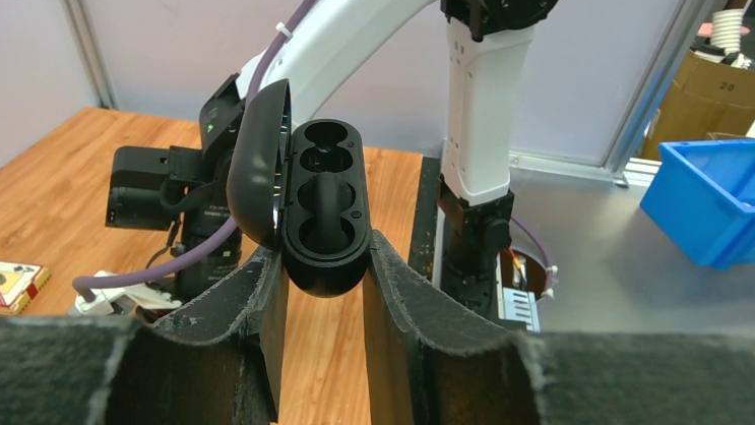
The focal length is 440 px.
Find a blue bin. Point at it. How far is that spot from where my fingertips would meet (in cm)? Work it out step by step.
Where the fingertips would meet: at (327, 236), depth ≈ 14.9 cm
Blue bin: at (699, 196), depth ≈ 58.2 cm
Forward = object depth - fingertip depth = 58.2 - 14.9 = 43.3 cm
Right of the fingertips ≈ 49.4 cm
Down from the fingertips ≈ -0.2 cm
Distance = √(forward² + right² + down²) = √(43.3² + 49.4² + (-0.2)²) = 65.7 cm
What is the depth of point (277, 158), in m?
0.113
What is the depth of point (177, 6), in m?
0.804
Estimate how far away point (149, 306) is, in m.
0.384
